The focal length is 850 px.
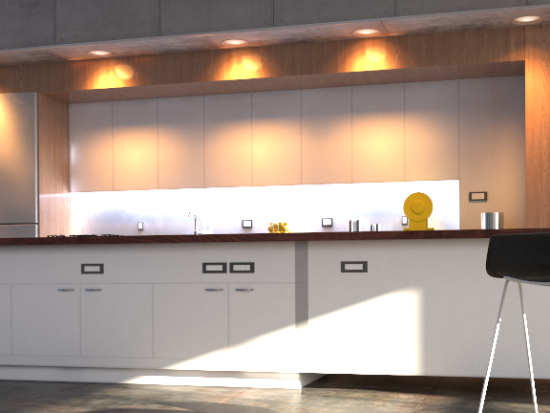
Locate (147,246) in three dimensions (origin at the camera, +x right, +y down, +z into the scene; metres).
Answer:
(-0.82, 0.26, 5.48)

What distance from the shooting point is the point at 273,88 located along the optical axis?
315 inches

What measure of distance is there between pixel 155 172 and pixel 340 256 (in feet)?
12.2

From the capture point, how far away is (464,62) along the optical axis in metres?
7.08

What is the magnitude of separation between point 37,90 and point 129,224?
1.57 meters

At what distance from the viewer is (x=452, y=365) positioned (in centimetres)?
487

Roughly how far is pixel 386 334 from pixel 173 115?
13.5 ft

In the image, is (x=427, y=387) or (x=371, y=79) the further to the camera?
(x=371, y=79)

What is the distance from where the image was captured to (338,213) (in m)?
8.09

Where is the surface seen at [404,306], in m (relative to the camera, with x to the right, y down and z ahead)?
(0.77, 0.59, 4.98)

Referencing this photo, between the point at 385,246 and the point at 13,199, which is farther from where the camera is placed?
the point at 13,199

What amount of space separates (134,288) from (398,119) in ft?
10.9

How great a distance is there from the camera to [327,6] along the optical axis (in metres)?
6.94

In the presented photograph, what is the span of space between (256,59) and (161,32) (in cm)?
86

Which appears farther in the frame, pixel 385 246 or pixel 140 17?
pixel 140 17

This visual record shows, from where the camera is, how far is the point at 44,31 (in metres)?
7.67

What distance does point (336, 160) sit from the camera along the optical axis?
7894 mm

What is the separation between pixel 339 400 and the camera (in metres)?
4.70

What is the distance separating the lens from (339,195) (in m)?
8.10

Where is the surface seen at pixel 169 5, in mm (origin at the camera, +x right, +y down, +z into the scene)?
(-890, -1689, 7338)

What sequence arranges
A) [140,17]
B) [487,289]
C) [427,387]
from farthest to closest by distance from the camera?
[140,17], [427,387], [487,289]

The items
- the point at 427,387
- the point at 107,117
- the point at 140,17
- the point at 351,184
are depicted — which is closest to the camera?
the point at 427,387

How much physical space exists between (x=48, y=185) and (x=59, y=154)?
0.39 m
